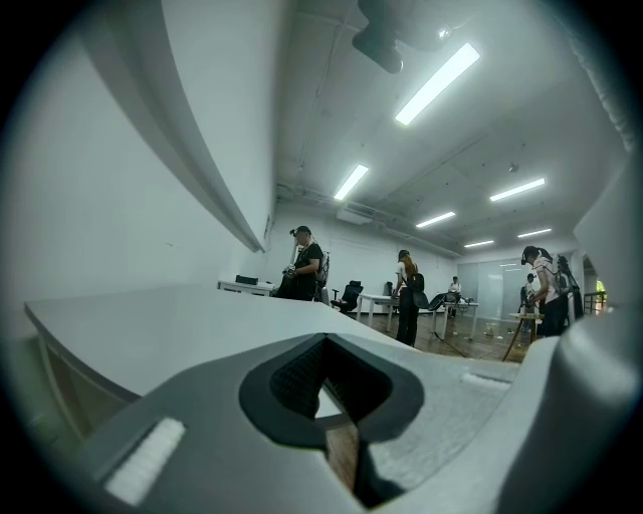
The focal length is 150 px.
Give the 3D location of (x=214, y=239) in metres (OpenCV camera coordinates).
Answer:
(-0.958, -0.164, 1.175)

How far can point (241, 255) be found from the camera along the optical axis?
7.057 feet

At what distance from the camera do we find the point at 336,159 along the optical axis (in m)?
2.67

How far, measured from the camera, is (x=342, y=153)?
2497mm

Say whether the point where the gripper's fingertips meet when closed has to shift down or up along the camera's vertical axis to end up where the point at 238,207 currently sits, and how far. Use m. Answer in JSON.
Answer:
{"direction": "up", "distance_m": 0.511}

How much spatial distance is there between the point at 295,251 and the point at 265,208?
154.4 centimetres

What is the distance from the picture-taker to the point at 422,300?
1.88 metres

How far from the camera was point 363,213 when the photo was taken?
3.97 meters

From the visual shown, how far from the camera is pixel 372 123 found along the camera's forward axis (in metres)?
1.80

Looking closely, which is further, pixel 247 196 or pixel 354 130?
pixel 354 130

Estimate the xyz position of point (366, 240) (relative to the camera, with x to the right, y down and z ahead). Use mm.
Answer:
(1340, -542, 4595)

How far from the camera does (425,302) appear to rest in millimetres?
1883

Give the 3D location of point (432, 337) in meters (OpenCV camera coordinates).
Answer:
(2.109, 1.545, 2.360)

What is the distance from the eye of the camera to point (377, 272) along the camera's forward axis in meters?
4.57

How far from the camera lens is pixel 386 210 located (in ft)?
14.98

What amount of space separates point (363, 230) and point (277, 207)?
2631mm

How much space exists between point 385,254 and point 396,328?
97.57 inches

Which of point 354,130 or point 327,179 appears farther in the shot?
point 327,179

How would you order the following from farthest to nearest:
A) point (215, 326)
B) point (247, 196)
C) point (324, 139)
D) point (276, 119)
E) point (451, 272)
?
point (451, 272) → point (324, 139) → point (276, 119) → point (247, 196) → point (215, 326)

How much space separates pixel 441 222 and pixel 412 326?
460.8 cm

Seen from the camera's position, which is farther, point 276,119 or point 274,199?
point 274,199

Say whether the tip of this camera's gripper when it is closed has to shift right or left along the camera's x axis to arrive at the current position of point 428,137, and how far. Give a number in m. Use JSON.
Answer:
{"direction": "right", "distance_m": 1.667}

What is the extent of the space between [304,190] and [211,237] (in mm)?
2800

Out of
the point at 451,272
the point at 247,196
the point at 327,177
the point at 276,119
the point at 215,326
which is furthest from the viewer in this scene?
the point at 451,272

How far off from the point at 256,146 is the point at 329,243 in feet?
10.41

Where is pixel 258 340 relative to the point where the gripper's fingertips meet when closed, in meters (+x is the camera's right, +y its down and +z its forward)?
(-0.177, 0.165, 0.244)

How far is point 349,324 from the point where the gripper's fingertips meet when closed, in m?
0.59
